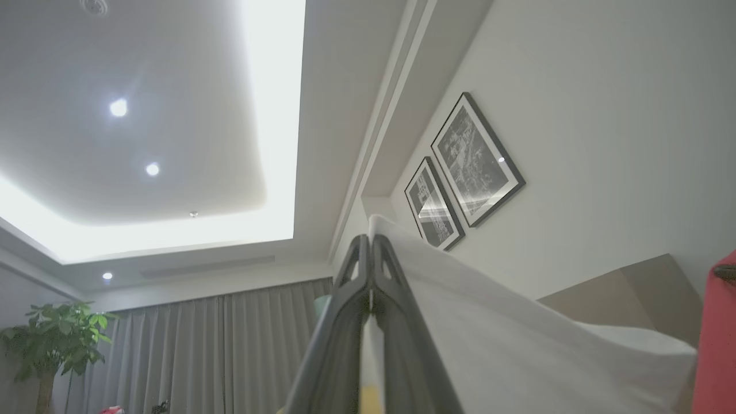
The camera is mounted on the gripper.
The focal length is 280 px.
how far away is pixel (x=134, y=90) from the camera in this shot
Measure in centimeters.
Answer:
159.9 centimeters
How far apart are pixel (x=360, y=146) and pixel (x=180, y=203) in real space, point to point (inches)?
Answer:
67.6 inches
